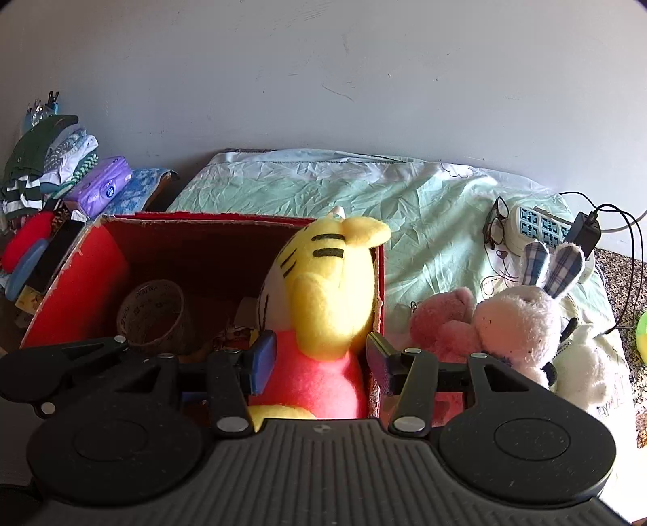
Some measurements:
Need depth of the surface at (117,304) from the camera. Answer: 0.296m
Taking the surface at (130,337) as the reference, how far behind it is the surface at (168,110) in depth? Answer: 0.303m
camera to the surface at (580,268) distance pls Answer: 0.178m
